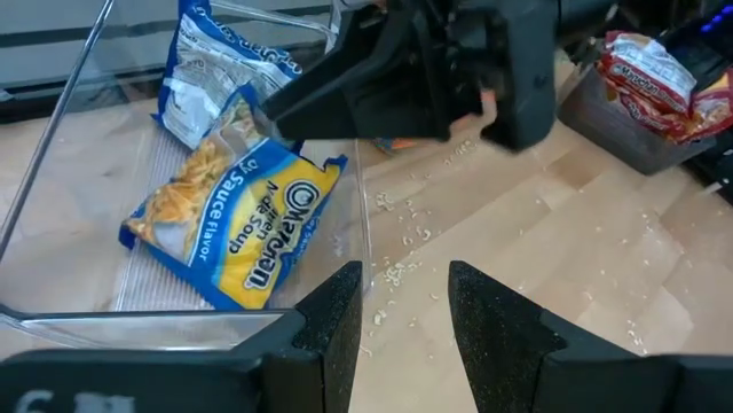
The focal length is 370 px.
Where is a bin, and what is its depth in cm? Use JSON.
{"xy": [89, 296], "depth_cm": 23.0}
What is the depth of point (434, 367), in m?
0.280
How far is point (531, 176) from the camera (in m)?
0.450
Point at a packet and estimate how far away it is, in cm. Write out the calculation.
Position in the image: (225, 224)
Opposite edges: (184, 279), (278, 144)
Size in pixels = sqrt((278 - 184)^2 + (279 - 144)^2) = 165 px
Physical size ≈ 11.0 cm
Depth = focal length * physical size / size in pixels = 370 * 11.0 / 165 = 24.7 cm
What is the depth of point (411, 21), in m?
0.158
